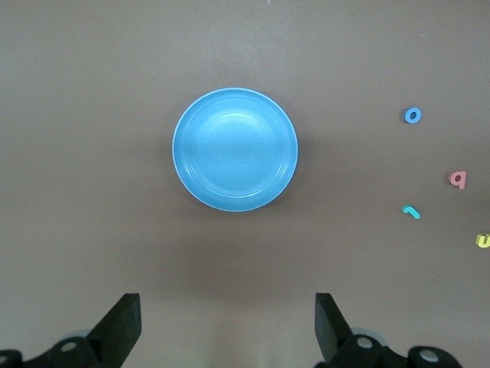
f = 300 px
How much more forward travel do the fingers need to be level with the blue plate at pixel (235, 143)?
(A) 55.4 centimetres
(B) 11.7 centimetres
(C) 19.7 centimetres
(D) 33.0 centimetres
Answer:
D
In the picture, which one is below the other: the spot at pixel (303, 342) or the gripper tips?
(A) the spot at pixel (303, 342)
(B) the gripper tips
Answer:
A
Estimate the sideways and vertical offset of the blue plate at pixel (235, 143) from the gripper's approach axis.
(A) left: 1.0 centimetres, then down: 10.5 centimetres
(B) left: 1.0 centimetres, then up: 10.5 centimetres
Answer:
B
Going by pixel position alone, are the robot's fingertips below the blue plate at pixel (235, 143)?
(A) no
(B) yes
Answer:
B
